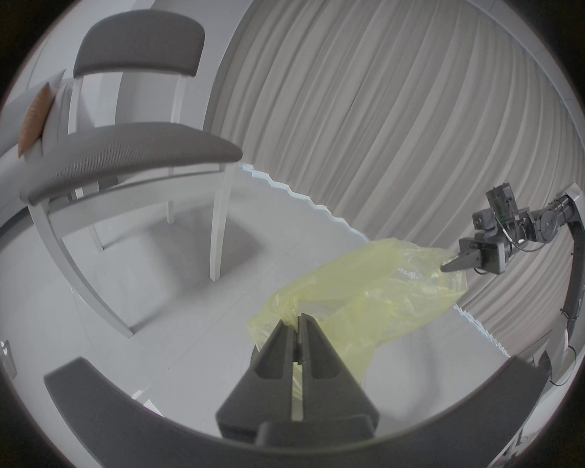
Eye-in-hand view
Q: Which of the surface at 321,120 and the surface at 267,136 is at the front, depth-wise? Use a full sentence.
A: Between the surface at 321,120 and the surface at 267,136, the one more in the foreground is the surface at 321,120.
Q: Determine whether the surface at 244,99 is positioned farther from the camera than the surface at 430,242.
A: yep
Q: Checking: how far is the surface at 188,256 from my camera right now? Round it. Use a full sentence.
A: The camera is separated from the surface at 188,256 by 0.54 m.
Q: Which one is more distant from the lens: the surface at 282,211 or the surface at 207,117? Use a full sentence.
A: Of the pair the surface at 282,211 and the surface at 207,117, the one farther out is the surface at 207,117.
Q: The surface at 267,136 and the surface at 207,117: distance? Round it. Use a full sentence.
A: The segment joining the surface at 267,136 and the surface at 207,117 has a length of 0.90 m.
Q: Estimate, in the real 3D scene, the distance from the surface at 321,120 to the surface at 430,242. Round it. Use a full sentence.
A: distance from the surface at 321,120 to the surface at 430,242 is roughly 1.26 m
